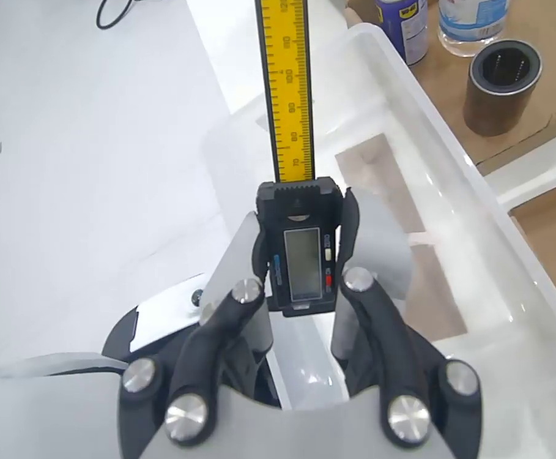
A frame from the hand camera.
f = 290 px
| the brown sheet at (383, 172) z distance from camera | 11.9 in |
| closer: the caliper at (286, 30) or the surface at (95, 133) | the caliper at (286, 30) |
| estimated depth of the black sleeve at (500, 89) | 7.8 in |
